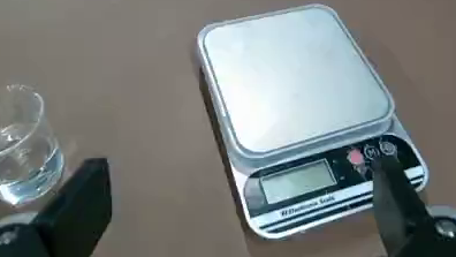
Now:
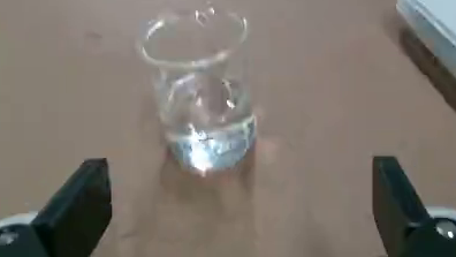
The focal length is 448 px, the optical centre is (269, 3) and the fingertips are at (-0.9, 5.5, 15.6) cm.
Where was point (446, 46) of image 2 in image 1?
[214, 99]
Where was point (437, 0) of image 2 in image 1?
[221, 52]
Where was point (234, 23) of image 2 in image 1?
[35, 101]
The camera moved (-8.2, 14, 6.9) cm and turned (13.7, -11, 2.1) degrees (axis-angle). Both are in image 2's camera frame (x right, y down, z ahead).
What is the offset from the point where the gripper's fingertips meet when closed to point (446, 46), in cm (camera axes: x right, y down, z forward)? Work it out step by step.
In image 1: (214, 99)
Lens distortion: small
With the camera's turn undone = (214, 99) rotated by (-13.7, 11, -2.1) degrees = (306, 220)
Parallax in y = 220 − 46 = 174 px
Pixels from centre = 220 − 3 = 217 px
Depth = (focal length × move down − pixels from centre × move ahead) ÷ parallax = (448 × 14 − 217 × 6.9) ÷ 174 = (6272 − 1497.3) ÷ 174 = 4774.7 ÷ 174 = 27.4 cm
Right of the camera = (x − centre x) × depth ÷ focal length = (446 − 269) × 27.4 ÷ 448 = 10.8 cm
Down from the camera = (y − centre y) × depth ÷ focal length = (46 − 3) × 27.4 ÷ 448 = 2.6 cm
From the fingertips = (right, down, depth) − fingertips = (10.8, 2.6, 27.4) − (-0.9, 5.5, 15.6) = (11.7, -2.9, 11.8) cm
Between the fingers? no
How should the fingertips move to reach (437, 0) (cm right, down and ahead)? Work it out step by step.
In image 1: (221, 52)
Lens distortion: small
With the camera's turn undone = (221, 52) rotated by (-13.7, 11, -2.1) degrees = (311, 166)
Parallax in y = 166 − 0 = 166 px
Pixels from centre = 166 − 3 = 163 px
Depth = (focal length × move down − pixels from centre × move ahead) ÷ parallax = (448 × 14 − 163 × 6.9) ÷ 166 = (6272 − 1124.7) ÷ 166 = 5147.3 ÷ 166 = 31.0 cm
Right of the camera = (x − centre x) × depth ÷ focal length = (437 − 269) × 31.0 ÷ 448 = 11.6 cm
Down from the camera = (y − centre y) × depth ÷ focal length = (0 − 3) × 31.0 ÷ 448 = -0.2 cm
From the fingertips = (right, down, depth) − fingertips = (11.6, -0.2, 31.0) − (-0.9, 5.5, 15.6) = (12.5, -5.7, 15.4) cm
Between the fingers? no
